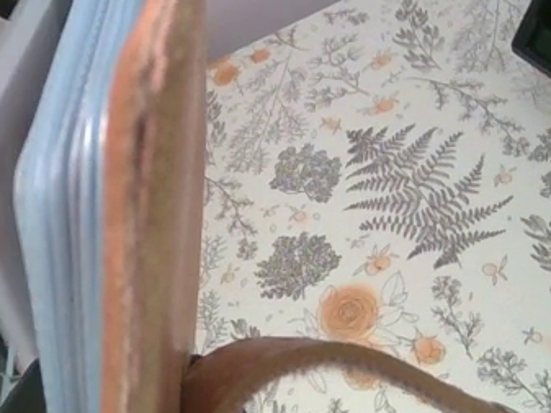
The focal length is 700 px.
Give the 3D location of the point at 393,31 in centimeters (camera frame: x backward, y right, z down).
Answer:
(-66.2, 10.3, -15.9)

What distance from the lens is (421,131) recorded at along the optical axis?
1.879 feet

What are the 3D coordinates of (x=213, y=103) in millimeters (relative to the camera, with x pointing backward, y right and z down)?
(-700, -63, -103)

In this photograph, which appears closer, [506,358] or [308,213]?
[506,358]

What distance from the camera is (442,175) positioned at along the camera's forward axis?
0.541 meters

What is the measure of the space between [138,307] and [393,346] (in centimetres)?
42.0

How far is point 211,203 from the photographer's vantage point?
61.1cm

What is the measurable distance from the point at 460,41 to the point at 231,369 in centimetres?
57.6

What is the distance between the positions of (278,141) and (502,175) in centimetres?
18.6

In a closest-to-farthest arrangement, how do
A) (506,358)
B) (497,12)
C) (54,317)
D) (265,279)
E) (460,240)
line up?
(54,317) → (506,358) → (460,240) → (265,279) → (497,12)

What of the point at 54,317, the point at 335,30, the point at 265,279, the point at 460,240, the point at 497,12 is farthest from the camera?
the point at 335,30

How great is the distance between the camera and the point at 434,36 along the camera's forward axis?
636 millimetres

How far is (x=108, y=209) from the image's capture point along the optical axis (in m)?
0.061

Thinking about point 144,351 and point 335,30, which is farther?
point 335,30

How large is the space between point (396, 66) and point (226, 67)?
0.186m

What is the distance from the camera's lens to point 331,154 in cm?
59.5

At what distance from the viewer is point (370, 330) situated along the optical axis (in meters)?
0.484

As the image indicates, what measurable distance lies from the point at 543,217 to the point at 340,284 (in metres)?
0.133

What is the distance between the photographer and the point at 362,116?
608 mm

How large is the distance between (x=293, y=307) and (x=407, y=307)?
7.7cm

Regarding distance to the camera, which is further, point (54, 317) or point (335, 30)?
point (335, 30)

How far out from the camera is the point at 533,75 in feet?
1.864

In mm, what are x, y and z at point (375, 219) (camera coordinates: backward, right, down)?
(-537, 68, 8)
